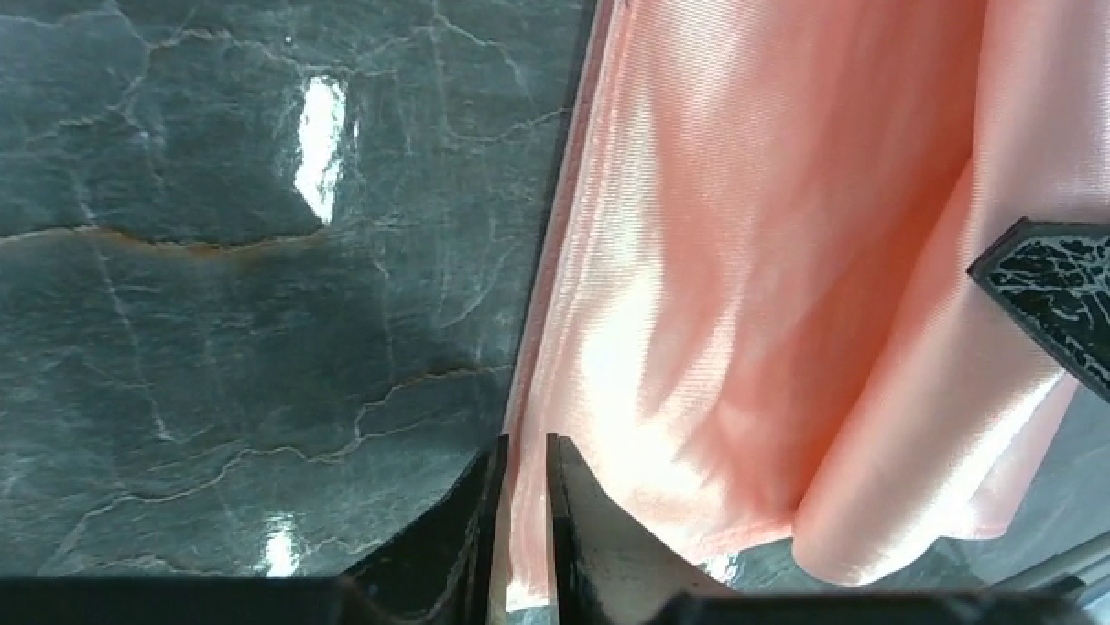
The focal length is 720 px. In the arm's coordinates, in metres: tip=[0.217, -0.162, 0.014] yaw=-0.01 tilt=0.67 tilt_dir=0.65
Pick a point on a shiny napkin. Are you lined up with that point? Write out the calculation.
Shiny napkin: at (762, 252)
Where the gripper would land if lowered vertically: (505, 436)
Gap right in the image: about 0.068 m
Gap up in the image: about 0.031 m
Image right, in the arm's axes = (cos(yaw), sin(yaw)) = (cos(-0.01), sin(-0.01)) = (1.000, -0.010)
Image up, in the arm's axes = (-sin(yaw), cos(yaw)) = (0.010, 1.000)
Move = gap right * image right + gap up * image up = 0.068 * (1.000, -0.010) + 0.031 * (0.010, 1.000) = (0.068, 0.030) m
Target = tip + move = (0.217, -0.162) + (0.068, 0.030) = (0.285, -0.132) m
Length of the move = sqrt(0.068^2 + 0.030^2) = 0.074 m
Lined up (within 0.02 m)? 0.074 >= 0.02, so no
